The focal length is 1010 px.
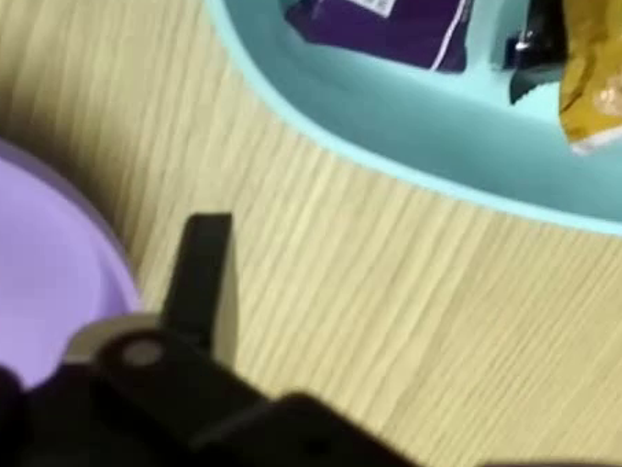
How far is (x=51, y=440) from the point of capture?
0.376ft

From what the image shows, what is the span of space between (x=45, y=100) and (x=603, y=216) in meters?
0.15

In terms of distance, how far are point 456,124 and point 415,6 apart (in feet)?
0.13

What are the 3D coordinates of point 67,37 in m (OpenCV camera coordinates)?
(-0.064, -0.052, 0.262)

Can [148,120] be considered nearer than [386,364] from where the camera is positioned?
Yes

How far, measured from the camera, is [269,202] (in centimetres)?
29.2

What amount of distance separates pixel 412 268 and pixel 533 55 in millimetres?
82

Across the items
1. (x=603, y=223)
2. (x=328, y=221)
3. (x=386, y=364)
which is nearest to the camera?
(x=603, y=223)

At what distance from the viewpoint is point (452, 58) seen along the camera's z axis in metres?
0.24

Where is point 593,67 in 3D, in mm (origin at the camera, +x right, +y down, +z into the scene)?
(67, -39, 235)

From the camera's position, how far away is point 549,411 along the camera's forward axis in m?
0.34

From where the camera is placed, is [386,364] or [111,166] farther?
[386,364]

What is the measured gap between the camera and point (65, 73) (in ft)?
0.88

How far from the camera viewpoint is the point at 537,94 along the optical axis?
268 mm

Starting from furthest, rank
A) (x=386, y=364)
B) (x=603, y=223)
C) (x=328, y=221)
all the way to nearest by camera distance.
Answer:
(x=386, y=364)
(x=328, y=221)
(x=603, y=223)

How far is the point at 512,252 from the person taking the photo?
0.997 feet

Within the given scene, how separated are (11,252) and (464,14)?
0.15m

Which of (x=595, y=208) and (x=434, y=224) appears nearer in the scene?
(x=595, y=208)

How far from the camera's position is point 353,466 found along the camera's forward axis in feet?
0.30

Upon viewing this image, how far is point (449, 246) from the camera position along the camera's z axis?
0.30 m

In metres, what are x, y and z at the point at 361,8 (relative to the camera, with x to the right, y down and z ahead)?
(0.012, -0.054, 0.237)

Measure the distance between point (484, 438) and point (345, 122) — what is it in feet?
0.47

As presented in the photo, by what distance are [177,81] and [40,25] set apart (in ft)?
0.13
